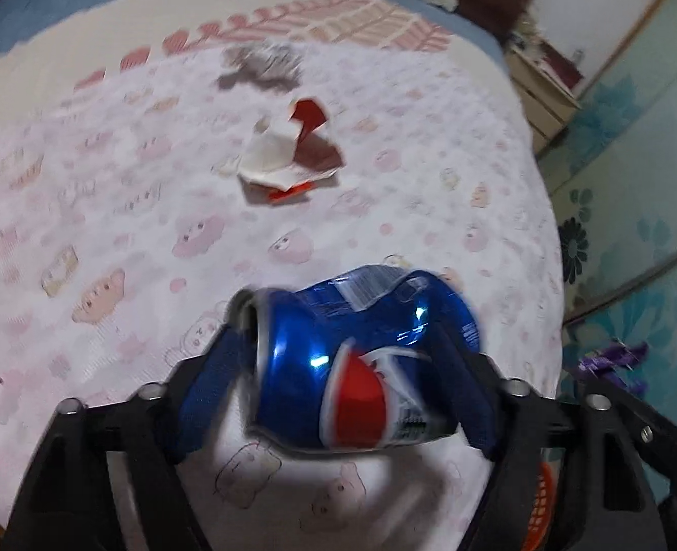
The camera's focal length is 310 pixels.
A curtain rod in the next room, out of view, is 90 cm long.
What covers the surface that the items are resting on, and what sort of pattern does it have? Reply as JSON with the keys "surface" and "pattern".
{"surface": "fabric sheet", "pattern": "small pink cartoon animals"}
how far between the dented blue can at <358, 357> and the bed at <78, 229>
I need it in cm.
17.1
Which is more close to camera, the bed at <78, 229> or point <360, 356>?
point <360, 356>
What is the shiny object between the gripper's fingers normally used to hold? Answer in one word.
Drink
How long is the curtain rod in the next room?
The curtain rod is 90 cm long.
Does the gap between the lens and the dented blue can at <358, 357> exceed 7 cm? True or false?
True.
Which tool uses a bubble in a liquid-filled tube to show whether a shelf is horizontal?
A spirit level
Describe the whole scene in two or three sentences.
A black gripper is around a crumpled blue metal can with a red and white design, on a pale sheet printed with pink cartoon animals. Beyond the can lie a crumpled red and white piece of paper or card and a small silvery crumpled ball. Wooden furniture and a pale panel with floral designs are in the background.
